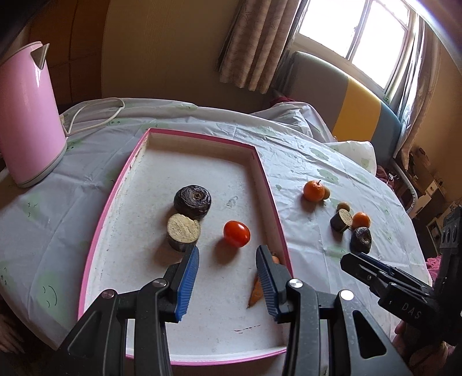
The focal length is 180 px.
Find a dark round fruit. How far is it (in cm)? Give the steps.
Location: (193, 200)
Edges: (176, 193), (209, 208)
Span in pixels = √((209 - 176)² + (208 - 193)²) = 36 px
Actual span ≈ 4.0 cm
Distance = focal length × actual span / span in pixels = 180 × 4.0 / 36 = 20.0 cm
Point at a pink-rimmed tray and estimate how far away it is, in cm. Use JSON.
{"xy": [130, 252], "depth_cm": 15.3}
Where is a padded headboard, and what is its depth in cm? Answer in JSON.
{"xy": [352, 111], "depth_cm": 84.7}
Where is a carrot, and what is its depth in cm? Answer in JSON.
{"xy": [257, 293], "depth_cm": 15.6}
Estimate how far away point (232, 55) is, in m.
0.763
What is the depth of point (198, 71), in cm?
96.9
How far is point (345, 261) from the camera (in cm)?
13.1
